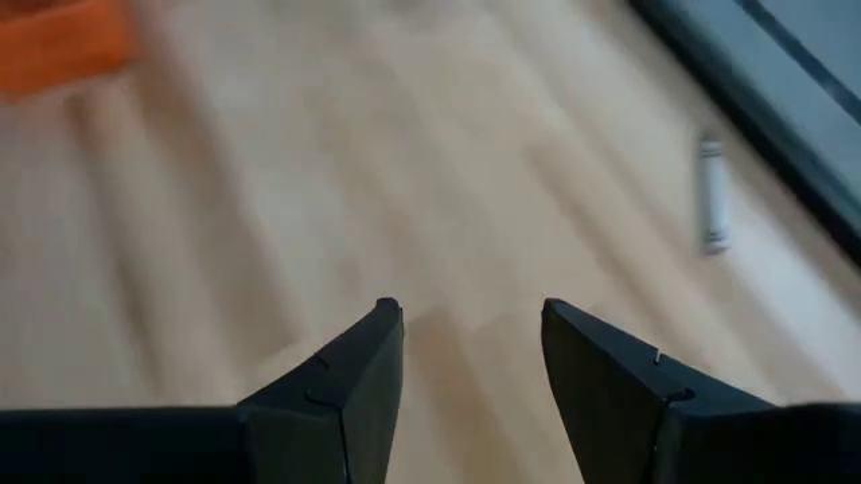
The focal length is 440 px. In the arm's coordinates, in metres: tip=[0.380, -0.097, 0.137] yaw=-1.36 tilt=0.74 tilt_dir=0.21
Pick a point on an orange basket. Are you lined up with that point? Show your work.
Orange basket: at (67, 42)
Going straight down, the gripper lands at: (456, 371)
Gap right in the picture ≈ -0.251 m
Gap up in the picture ≈ 0.199 m
Picture right, in the arm's axes = (cos(yaw), sin(yaw)) = (cos(-1.36), sin(-1.36)) = (0.209, -0.978)
Picture up, in the arm's axes = (-sin(yaw), cos(yaw)) = (0.978, 0.209)
Move = gap right · picture right + gap up · picture up = -0.251 · (0.209, -0.978) + 0.199 · (0.978, 0.209) = (0.142, 0.287) m
New position = tip + move = (0.380, -0.097) + (0.142, 0.287) = (0.522, 0.190) m
Length of the move = √(0.142² + 0.287²) = 0.320 m
Lined up (within 0.02 m)? 0.320 ≥ 0.02, so no
